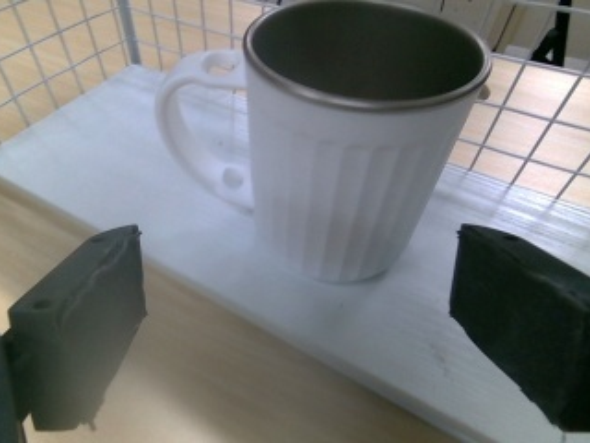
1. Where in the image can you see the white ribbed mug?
[360, 167]
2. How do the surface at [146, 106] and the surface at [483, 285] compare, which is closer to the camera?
The surface at [483, 285] sits closer.
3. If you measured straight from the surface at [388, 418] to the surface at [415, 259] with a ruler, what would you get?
Straight line: 3.0 inches.
